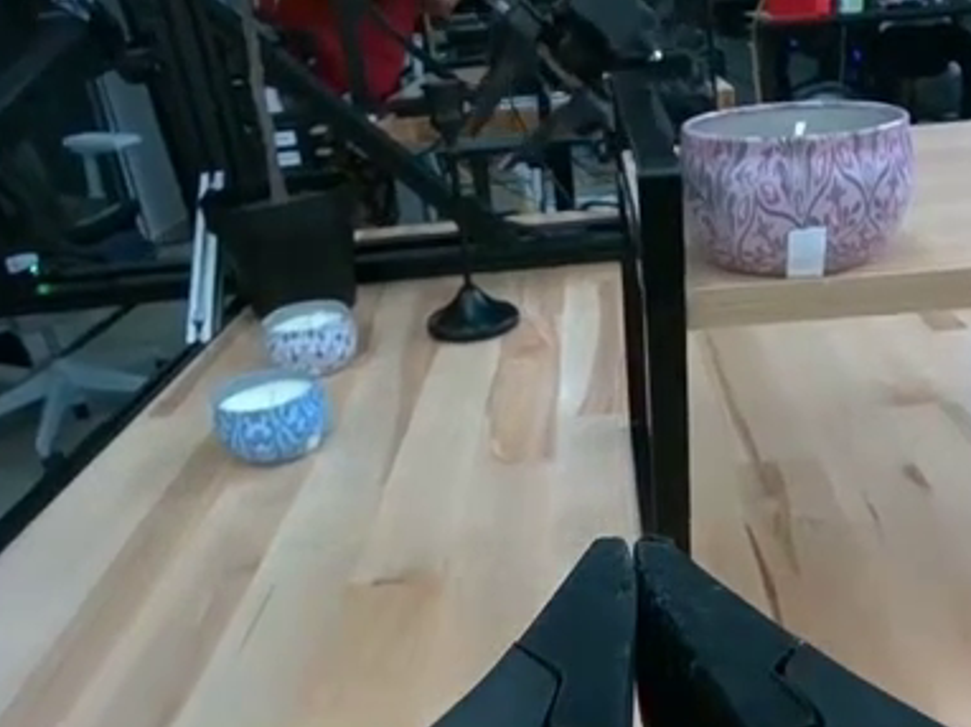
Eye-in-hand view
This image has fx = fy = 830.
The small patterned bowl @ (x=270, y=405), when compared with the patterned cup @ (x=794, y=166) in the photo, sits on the left.
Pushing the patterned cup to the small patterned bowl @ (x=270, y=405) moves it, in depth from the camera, farther
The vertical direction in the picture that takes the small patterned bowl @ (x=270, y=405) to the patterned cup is up.
